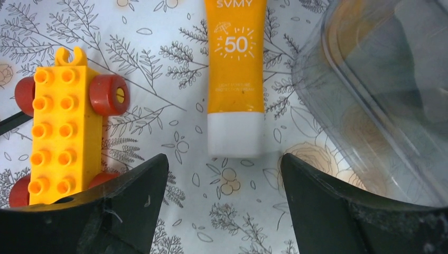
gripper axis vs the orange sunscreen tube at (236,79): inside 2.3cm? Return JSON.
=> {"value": false}
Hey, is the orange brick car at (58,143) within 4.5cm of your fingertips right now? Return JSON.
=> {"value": false}
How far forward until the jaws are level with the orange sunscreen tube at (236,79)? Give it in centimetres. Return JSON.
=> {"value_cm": 2.9}
